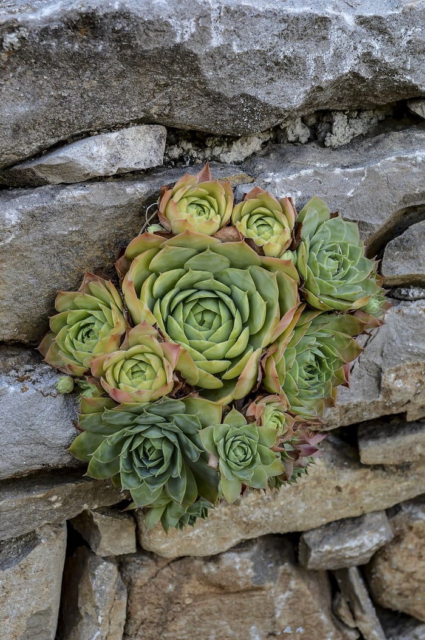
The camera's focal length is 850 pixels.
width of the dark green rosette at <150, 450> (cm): 7
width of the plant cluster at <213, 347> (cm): 17
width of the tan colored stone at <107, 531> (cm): 4
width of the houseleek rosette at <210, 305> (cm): 8
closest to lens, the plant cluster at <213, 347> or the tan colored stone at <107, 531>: plant cluster
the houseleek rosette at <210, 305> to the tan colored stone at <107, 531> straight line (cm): 19
